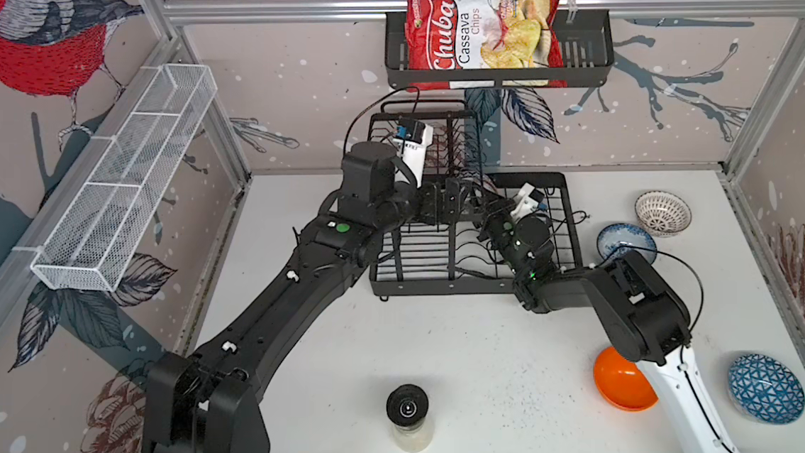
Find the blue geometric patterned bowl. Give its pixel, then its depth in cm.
(757, 383), 88.8 cm
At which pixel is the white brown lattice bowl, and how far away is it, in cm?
(664, 214), 113.4 cm
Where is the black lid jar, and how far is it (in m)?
(407, 405), 0.761 m
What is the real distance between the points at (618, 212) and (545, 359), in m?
0.403
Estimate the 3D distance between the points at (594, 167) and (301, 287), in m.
0.927
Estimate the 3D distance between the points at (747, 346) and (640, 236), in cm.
27.8
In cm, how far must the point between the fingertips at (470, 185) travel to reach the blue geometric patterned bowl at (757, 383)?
61.7
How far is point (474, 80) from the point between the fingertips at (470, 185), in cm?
20.6
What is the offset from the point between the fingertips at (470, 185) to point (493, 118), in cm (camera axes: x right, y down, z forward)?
5.6, -16.6, 17.7
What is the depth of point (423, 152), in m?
0.735
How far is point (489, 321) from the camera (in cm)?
97.7
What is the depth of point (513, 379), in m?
0.912
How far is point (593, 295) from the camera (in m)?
0.680
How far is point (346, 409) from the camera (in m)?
0.875
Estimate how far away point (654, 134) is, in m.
1.237
